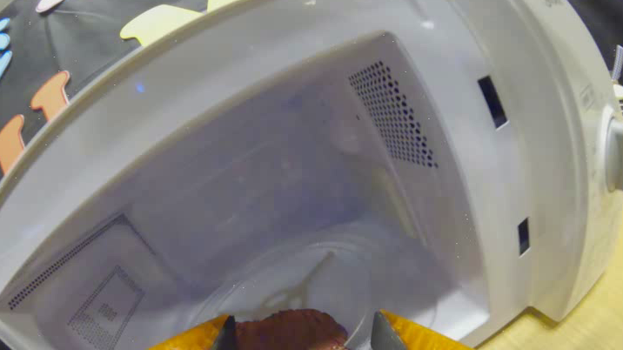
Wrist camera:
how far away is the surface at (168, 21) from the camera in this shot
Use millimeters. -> 454 mm
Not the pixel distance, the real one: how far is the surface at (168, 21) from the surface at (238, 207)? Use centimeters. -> 48.2 cm
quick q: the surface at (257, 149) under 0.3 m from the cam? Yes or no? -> No
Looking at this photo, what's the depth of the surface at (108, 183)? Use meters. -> 0.071 m
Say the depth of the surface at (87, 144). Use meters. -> 0.067 m
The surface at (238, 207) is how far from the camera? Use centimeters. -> 43.4 cm
